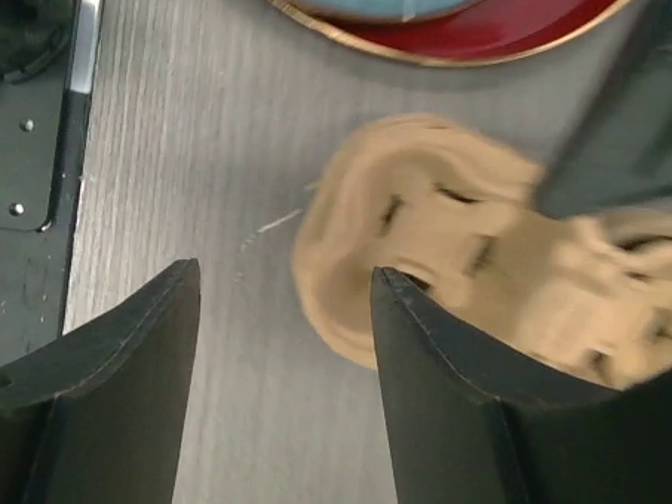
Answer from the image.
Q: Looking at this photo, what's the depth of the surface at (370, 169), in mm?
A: 221 mm
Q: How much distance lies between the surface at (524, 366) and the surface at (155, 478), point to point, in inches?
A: 2.7 in
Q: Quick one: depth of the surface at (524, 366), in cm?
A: 8.8 cm
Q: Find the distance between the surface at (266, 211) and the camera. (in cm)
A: 29.7 cm
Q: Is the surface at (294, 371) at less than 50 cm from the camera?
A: yes
